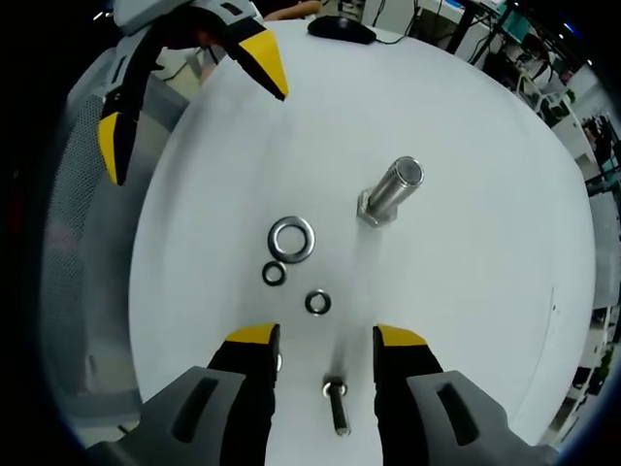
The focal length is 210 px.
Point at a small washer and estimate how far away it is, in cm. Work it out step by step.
Position in the image: (275, 264)
Opposite edges: (274, 261), (274, 285)
Size in the image = 285 - 261 = 24 px
Actual size: about 1.8 cm
Depth = focal length * actual size / size in the image = 210 * 1.8 / 24 = 15.8 cm
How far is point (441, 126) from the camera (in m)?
0.181
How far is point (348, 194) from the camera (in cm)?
16.3
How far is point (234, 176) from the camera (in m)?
0.165
